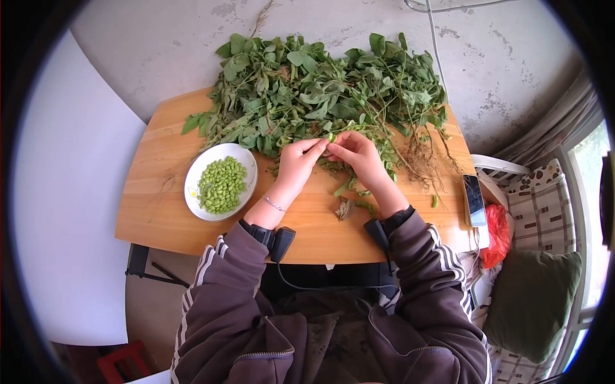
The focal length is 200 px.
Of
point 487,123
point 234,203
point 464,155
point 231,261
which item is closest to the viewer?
point 231,261

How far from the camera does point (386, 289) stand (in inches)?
19.60

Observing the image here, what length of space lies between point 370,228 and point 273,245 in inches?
7.75

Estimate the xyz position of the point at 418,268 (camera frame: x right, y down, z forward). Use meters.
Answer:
(0.195, 0.127, 0.322)

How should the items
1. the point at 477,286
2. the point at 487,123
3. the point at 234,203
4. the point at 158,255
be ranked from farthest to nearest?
the point at 158,255, the point at 487,123, the point at 477,286, the point at 234,203

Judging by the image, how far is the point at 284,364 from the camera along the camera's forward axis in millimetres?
155

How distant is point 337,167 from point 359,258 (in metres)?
0.210

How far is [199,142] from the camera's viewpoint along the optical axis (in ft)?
1.636

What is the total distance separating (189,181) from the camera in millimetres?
425

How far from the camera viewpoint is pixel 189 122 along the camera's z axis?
0.512m

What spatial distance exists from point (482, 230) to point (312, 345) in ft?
1.633

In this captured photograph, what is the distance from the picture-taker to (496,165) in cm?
60.4

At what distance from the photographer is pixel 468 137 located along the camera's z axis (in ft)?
2.736

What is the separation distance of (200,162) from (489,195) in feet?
3.829

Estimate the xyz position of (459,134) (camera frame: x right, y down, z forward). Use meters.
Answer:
(0.492, -0.229, 0.513)

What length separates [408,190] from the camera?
449 millimetres

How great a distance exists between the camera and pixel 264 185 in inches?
17.93

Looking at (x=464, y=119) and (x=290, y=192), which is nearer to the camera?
(x=290, y=192)

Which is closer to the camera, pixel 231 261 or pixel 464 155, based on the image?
pixel 231 261

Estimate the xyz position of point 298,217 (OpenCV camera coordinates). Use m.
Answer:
(-0.039, 0.036, 0.438)

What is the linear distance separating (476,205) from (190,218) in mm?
748

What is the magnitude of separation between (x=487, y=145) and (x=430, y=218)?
95.8cm

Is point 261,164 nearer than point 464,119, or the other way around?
point 261,164
